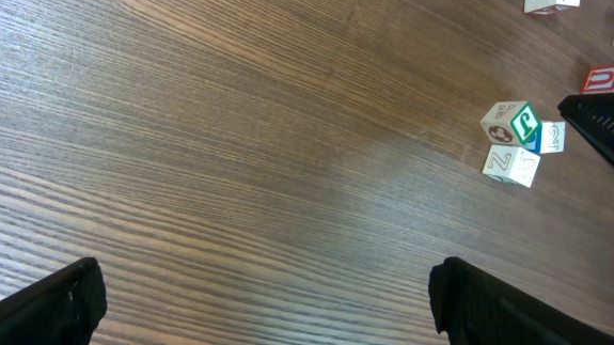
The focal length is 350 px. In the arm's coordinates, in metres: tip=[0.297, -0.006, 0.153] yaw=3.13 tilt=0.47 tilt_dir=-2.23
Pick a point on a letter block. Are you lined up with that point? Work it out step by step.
Letter block: at (517, 139)
Spot straight below the gripper: (204, 180)
Gap right in the image ≈ 0.274 m
Gap up in the image ≈ 0.030 m
Image right, in the arm's axes = (cos(yaw), sin(yaw)) = (cos(3.13), sin(3.13)) = (-1.000, 0.012)
Image up, in the arm's axes = (-sin(yaw), cos(yaw)) = (-0.012, -1.000)
Move = gap right * image right + gap up * image up = 0.274 * (-1.000, 0.012) + 0.030 * (-0.012, -1.000) = (-0.274, -0.027) m
New position = tip + move = (0.297, -0.006) + (-0.274, -0.027) = (0.023, -0.033) m
Distance to move = sqrt((-0.274)^2 + (-0.027)^2) = 0.275 m
Lined up (within 0.02 m)? 0.275 >= 0.02, so no
